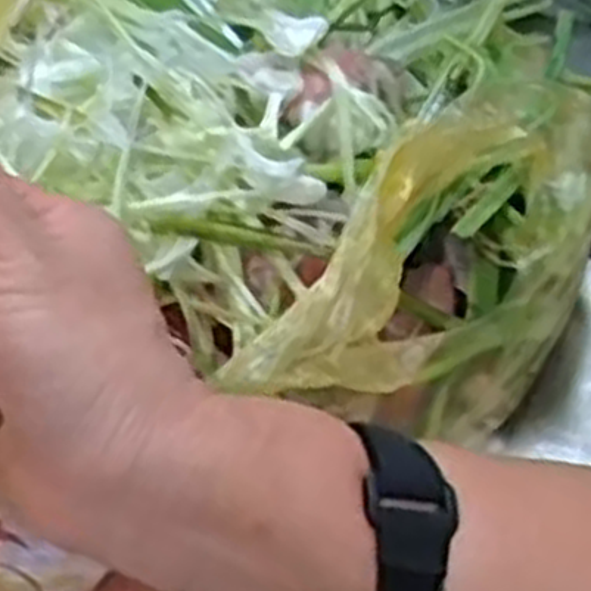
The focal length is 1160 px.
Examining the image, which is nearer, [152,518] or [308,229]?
[152,518]

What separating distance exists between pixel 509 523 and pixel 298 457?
0.067 metres

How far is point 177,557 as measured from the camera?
0.321 meters

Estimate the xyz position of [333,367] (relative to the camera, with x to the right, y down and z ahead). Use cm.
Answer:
(1.2, 2.2, 36.8)

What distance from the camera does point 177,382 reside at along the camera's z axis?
0.323m

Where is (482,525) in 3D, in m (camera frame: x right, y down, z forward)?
(0.053, 0.065, 0.339)

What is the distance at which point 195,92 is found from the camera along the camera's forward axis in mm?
446

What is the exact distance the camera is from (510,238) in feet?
1.524

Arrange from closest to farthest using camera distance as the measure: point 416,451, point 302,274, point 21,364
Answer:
point 21,364 → point 416,451 → point 302,274

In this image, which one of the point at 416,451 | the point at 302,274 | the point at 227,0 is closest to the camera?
the point at 416,451

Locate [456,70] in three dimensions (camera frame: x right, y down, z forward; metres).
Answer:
(0.071, -0.099, 0.504)

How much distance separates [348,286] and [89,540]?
0.370ft

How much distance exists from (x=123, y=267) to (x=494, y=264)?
171 millimetres

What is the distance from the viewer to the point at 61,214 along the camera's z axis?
1.125 feet

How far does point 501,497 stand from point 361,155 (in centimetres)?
17.4

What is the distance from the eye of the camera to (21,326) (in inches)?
12.07

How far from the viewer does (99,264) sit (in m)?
0.329

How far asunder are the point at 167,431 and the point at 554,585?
0.118 meters

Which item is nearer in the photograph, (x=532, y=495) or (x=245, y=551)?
(x=245, y=551)

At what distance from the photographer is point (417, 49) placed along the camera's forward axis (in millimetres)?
530

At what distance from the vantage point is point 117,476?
1.019 feet

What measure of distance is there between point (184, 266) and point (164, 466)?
0.412ft

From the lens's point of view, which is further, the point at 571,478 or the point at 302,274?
the point at 302,274
